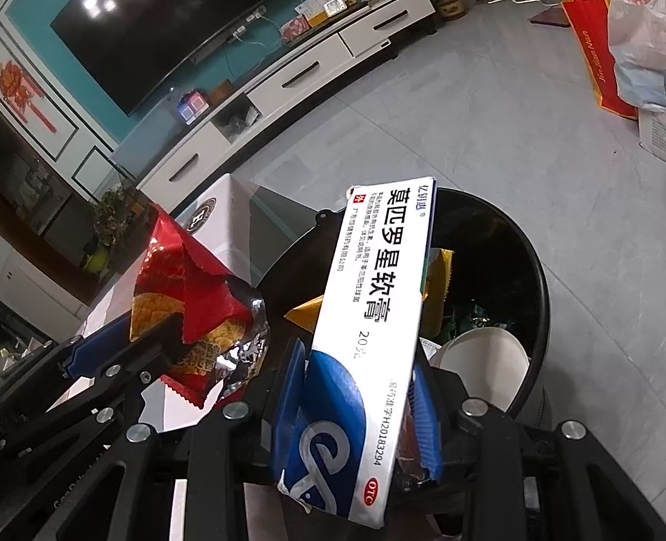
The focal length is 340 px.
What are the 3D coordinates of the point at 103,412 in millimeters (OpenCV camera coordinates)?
(-71, 44, 79)

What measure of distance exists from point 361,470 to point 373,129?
133.5 centimetres

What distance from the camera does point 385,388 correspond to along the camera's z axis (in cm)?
9.9

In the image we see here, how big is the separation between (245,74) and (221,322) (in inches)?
78.92

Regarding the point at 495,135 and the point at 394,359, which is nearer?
the point at 394,359

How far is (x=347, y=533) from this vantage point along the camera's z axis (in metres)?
0.206

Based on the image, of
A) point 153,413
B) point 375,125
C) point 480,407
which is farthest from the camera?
point 375,125

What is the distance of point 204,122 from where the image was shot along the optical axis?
63.92 inches

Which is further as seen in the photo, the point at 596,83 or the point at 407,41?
the point at 407,41

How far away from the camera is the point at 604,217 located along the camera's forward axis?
1.721 feet

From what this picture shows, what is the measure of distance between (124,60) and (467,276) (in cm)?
220.8

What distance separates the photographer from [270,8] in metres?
1.532

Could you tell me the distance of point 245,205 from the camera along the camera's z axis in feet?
1.607

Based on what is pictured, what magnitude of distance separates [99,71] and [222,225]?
2.009 meters

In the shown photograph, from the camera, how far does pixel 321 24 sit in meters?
1.563

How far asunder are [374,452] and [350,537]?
194 millimetres

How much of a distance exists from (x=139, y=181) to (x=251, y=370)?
2.036 metres

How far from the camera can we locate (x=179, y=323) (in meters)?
0.135

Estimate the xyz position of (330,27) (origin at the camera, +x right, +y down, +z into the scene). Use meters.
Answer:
(-0.038, -1.309, 1.475)

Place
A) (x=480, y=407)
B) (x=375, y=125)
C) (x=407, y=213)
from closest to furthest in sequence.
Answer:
(x=480, y=407)
(x=407, y=213)
(x=375, y=125)

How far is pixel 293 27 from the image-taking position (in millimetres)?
1635

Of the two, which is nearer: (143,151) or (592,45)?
(592,45)

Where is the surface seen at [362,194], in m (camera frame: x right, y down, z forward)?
(0.013, -0.033, 0.145)
